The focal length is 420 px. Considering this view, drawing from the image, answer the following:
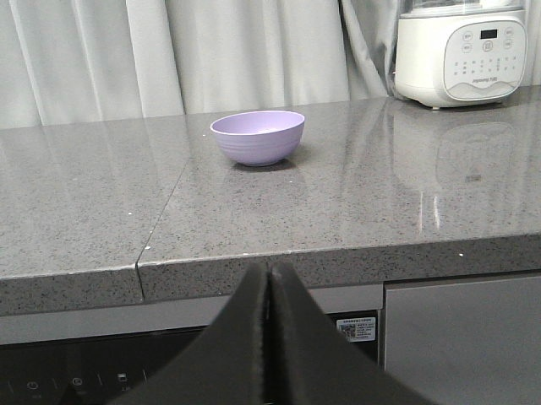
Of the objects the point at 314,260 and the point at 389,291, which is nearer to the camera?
the point at 314,260

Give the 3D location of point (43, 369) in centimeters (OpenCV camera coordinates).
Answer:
(-23.5, 18.7, 43.9)

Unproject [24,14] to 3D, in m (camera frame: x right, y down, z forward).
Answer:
(-0.506, -0.361, 0.873)

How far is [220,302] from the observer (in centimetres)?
40.5

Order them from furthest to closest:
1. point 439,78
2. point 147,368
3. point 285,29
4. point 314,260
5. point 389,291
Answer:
point 285,29
point 439,78
point 147,368
point 389,291
point 314,260

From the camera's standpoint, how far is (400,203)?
44.5 cm

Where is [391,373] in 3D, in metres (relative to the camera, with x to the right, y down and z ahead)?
(0.128, 0.196, 0.452)

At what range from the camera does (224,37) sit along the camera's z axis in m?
0.92

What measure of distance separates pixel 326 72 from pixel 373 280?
0.66 metres

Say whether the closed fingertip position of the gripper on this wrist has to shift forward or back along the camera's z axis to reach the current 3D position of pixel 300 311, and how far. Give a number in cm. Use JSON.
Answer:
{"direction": "back", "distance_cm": 3.0}

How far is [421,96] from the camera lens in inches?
31.85

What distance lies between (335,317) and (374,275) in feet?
0.24

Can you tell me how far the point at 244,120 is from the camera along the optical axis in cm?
64.6

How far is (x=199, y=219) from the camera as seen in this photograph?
448 mm

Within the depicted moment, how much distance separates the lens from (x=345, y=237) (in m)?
0.39

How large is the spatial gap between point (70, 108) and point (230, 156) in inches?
22.84

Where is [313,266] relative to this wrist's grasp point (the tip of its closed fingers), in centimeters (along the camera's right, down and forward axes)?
(3.8, 3.9, 25.9)

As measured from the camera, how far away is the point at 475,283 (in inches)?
16.05

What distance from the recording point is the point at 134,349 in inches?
17.03

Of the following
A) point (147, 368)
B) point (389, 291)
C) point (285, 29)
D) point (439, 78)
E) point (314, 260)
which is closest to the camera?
point (314, 260)

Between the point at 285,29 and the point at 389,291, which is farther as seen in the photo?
the point at 285,29

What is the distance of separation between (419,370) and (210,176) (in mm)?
340

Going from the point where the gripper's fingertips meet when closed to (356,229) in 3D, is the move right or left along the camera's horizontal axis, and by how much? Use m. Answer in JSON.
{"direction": "right", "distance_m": 0.081}

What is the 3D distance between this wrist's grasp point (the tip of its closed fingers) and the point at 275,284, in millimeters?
19

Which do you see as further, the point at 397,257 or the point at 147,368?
the point at 147,368

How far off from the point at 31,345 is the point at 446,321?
41.5 centimetres

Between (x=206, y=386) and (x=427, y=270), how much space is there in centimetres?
35.8
